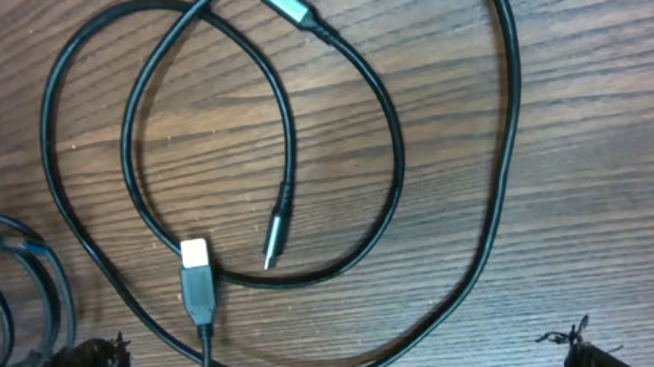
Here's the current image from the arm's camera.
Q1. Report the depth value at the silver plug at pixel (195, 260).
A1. 243 mm

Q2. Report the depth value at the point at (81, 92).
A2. 242 mm

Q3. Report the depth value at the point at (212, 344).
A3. 259 mm

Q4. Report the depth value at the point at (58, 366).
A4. 77 mm

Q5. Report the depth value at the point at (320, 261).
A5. 233 mm

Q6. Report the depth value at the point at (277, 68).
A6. 216 mm

